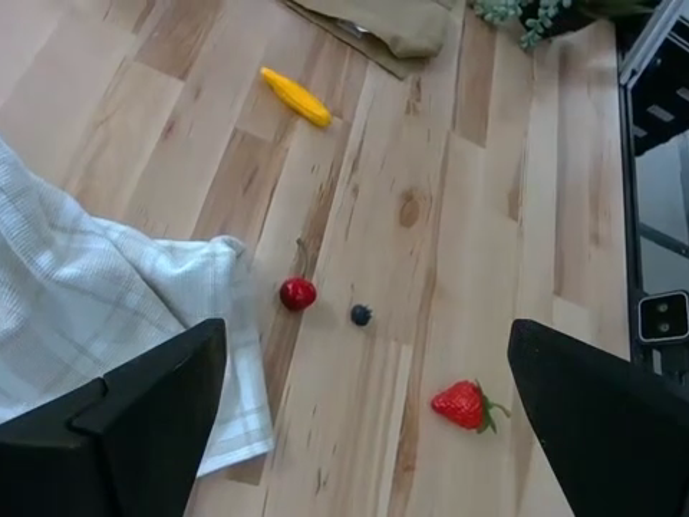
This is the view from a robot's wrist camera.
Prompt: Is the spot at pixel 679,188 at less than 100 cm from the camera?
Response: no

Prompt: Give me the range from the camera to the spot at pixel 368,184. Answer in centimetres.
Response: Estimated at 37.6 cm.

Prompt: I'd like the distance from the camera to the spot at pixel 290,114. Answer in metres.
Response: 0.366 m or so.

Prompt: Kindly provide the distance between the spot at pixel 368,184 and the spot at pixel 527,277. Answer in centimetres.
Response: I'd say 16.6 cm.

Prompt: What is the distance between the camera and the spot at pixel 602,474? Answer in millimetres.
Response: It's roughly 77 mm from the lens.

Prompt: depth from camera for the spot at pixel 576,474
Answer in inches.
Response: Looks like 3.3 in.

